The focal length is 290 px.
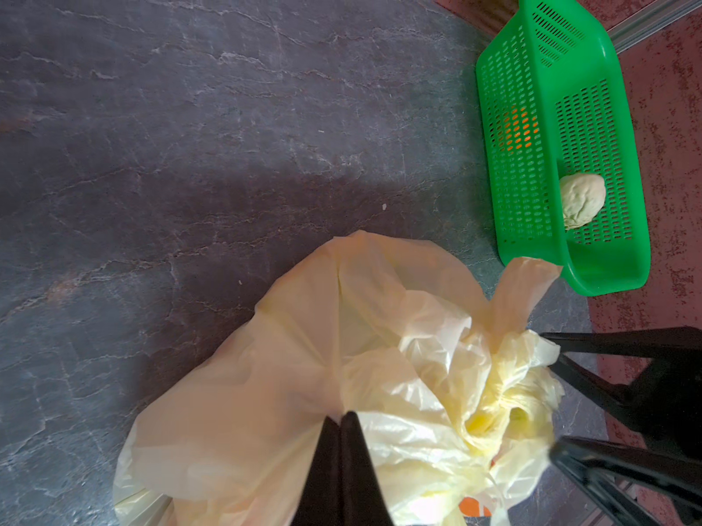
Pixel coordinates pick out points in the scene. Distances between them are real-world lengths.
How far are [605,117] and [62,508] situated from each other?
749 millimetres

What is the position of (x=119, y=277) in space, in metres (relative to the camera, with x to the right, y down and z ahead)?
(-0.158, 0.009, 0.196)

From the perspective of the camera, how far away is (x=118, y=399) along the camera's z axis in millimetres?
188

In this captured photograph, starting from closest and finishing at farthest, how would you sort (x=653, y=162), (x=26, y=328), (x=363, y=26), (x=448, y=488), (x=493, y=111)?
(x=448, y=488), (x=26, y=328), (x=363, y=26), (x=493, y=111), (x=653, y=162)

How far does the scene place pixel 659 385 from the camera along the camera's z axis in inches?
6.73

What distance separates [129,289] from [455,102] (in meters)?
0.43

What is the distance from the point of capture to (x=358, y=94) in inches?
12.78

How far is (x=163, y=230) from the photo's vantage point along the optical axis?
21.3 centimetres

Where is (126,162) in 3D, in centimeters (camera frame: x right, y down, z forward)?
(-16.1, -6.7, 20.5)

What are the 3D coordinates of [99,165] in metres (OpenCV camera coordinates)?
(-0.174, -0.063, 0.197)

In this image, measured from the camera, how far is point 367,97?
332 millimetres

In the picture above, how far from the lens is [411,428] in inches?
4.13

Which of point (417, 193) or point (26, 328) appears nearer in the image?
point (26, 328)

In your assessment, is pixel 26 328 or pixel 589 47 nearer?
pixel 26 328

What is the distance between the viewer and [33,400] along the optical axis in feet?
0.55

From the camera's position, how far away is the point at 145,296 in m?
0.20

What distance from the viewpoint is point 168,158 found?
0.22 metres

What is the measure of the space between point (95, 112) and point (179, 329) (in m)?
0.15

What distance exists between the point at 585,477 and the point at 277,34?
1.209ft

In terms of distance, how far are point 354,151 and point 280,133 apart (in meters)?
0.08

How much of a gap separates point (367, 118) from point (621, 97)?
0.44 meters

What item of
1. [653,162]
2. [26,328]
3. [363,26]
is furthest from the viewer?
[653,162]

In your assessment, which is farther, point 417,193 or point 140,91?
point 417,193
